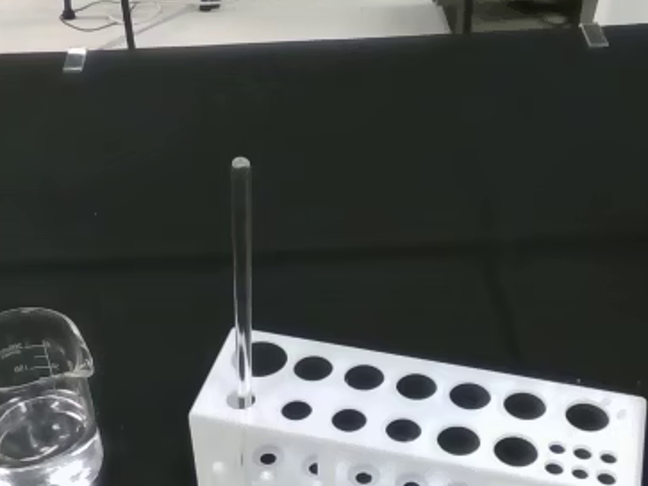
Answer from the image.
Query: Do you think the white test tube rack at (413, 483) or the spot at pixel (350, 8) is closer to the camera?
Result: the white test tube rack at (413, 483)
Query: How do the spot at pixel (452, 122) and the spot at pixel (556, 452) compare, which is closer to the camera?
Result: the spot at pixel (556, 452)
Query: The spot at pixel (377, 406) or the spot at pixel (515, 13): which one is nearer the camera?
Result: the spot at pixel (377, 406)
Query: If I'm looking through this camera, how far away is the spot at pixel (145, 68) in inches?
Result: 40.6 inches
